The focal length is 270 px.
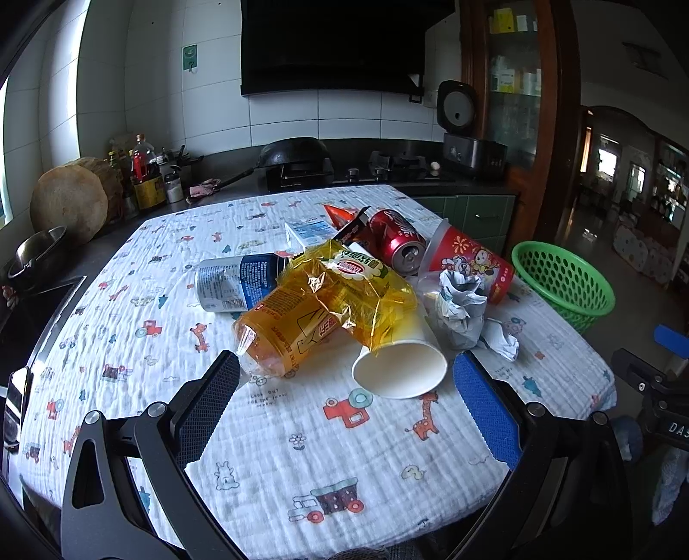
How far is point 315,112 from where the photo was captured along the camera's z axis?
109.2 cm

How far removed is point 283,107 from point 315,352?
47.08 inches

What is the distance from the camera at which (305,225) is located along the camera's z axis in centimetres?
42.1

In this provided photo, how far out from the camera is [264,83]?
0.89 meters

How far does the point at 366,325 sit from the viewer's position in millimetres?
186

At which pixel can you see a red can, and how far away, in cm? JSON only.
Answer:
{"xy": [396, 241], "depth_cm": 34.5}

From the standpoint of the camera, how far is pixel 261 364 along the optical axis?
204mm

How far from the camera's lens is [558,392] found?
0.19 m

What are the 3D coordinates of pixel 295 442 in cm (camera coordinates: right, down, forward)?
(-4.1, 13.0, 17.9)

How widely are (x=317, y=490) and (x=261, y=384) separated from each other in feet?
0.37

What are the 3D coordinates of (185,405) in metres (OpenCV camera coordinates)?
(-0.052, 0.041, 0.067)

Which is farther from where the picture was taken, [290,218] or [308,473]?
[290,218]

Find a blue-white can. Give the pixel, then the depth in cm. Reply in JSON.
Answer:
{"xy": [232, 280], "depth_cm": 27.7}

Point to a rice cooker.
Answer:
(469, 138)

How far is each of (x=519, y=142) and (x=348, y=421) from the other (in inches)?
56.61

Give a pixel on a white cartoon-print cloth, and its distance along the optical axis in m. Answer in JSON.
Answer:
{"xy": [301, 465], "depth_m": 0.163}

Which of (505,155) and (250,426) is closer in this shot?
(250,426)

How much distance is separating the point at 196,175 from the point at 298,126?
1.770ft

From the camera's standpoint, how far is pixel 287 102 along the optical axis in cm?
102.4

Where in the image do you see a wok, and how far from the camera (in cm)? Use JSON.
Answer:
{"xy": [293, 155], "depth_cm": 91.4}

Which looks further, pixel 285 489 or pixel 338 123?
pixel 338 123

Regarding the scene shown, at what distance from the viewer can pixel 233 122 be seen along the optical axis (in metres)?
1.00

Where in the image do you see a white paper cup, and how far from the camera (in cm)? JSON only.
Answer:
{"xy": [400, 370], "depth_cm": 20.9}
